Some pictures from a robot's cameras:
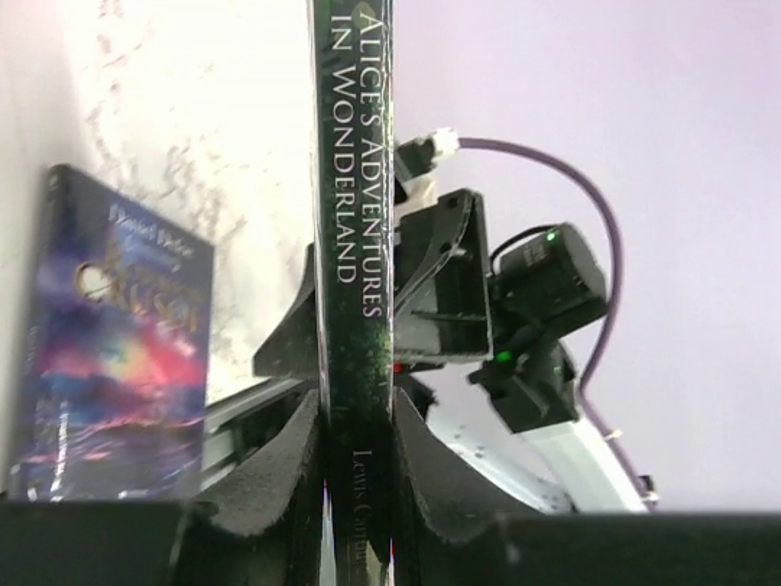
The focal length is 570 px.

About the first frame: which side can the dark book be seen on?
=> left
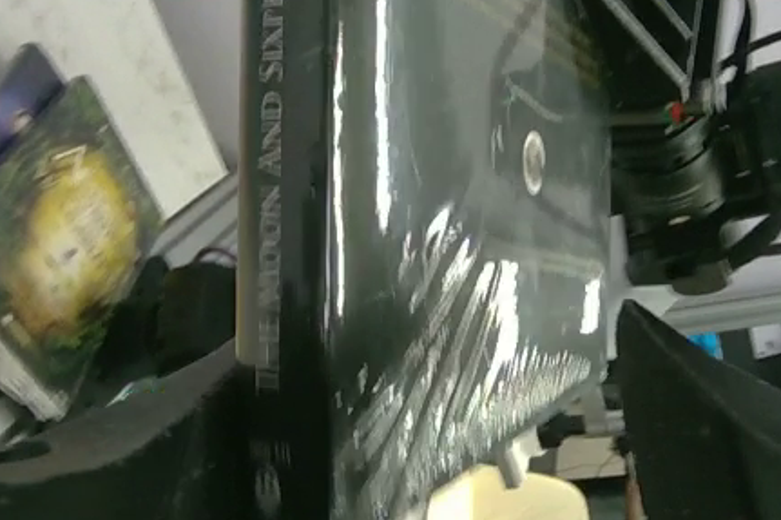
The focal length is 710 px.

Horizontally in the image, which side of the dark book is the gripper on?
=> right
